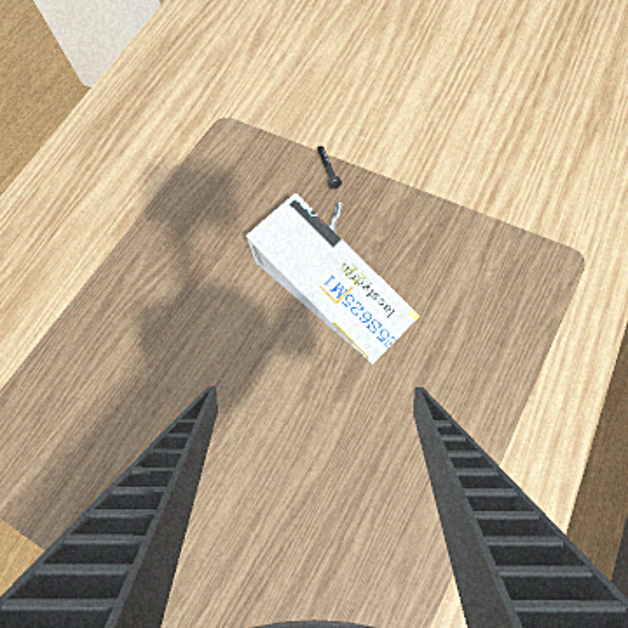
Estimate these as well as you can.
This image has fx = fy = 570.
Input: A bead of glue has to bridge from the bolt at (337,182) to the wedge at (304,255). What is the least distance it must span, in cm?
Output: 3.8
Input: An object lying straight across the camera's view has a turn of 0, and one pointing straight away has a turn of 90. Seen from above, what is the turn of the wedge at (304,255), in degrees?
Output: 45
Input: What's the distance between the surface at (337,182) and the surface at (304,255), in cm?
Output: 8.5
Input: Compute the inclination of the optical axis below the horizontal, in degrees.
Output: 64
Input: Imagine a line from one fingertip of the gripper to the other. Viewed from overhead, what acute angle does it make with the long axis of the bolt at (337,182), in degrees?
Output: 73
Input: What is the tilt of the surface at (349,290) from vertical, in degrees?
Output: 73
